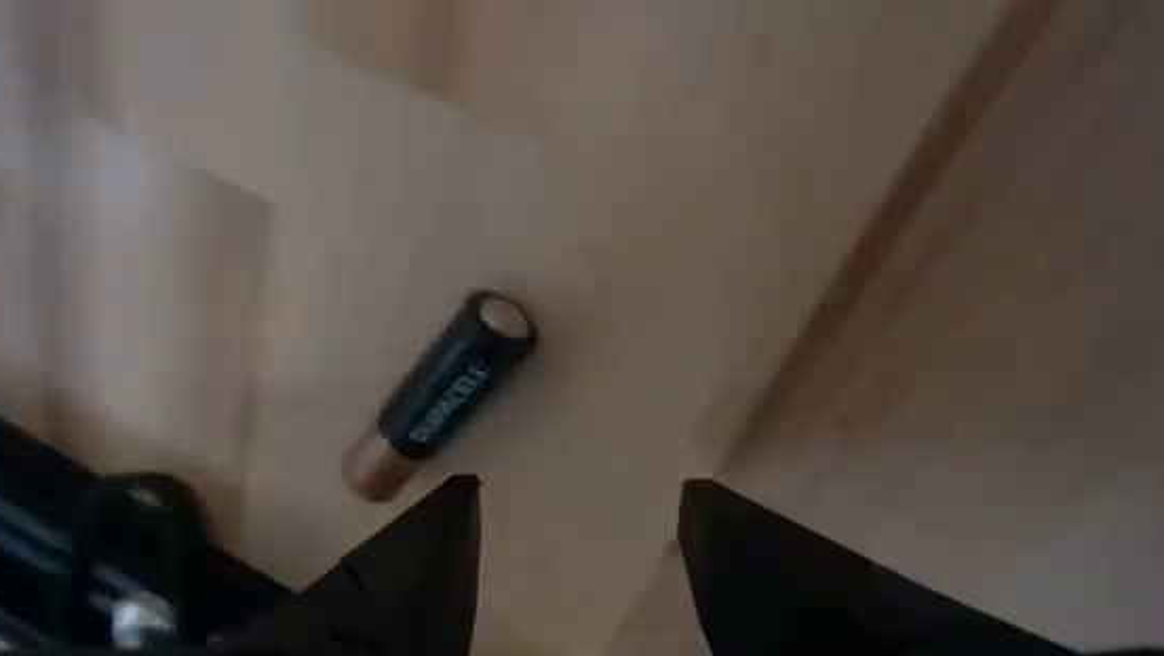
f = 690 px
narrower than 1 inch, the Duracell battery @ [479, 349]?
Yep
